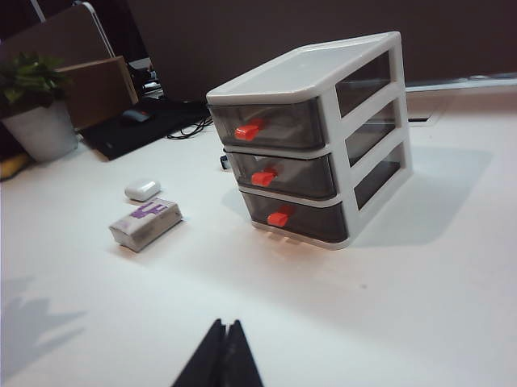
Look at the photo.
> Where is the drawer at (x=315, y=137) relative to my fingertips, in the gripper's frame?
4.6 cm right / 3.3 cm down / 21.0 cm forward
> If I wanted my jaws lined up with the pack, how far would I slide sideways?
13.6 cm left
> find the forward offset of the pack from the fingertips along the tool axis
28.9 cm
